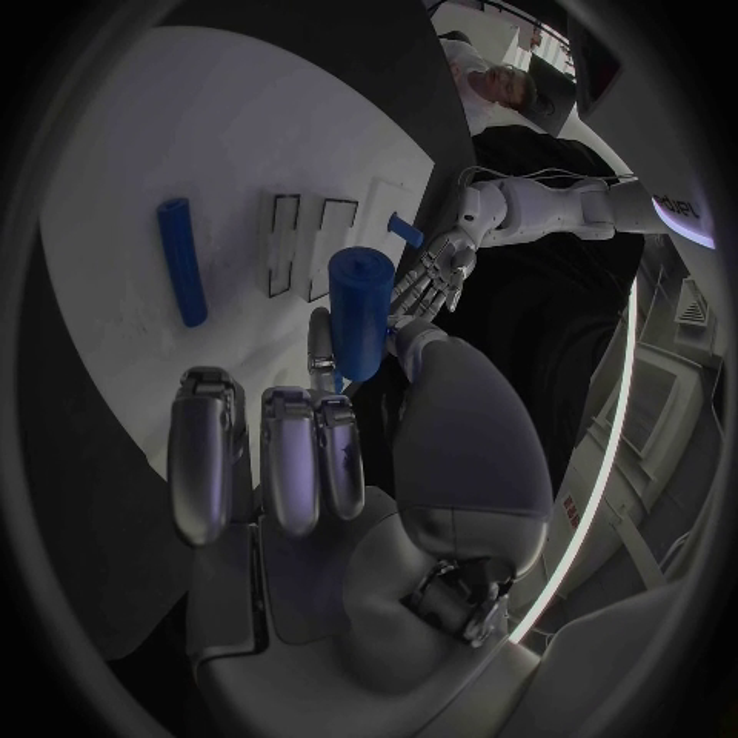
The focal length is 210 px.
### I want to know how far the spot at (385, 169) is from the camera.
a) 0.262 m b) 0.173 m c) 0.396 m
b

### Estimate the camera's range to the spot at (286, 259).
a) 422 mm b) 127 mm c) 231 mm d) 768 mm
b

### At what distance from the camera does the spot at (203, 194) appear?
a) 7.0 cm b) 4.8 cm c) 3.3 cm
a

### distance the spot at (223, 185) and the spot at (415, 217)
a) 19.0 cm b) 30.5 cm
b

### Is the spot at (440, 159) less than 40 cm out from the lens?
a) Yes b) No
a

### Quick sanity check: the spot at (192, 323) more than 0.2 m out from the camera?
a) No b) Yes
a

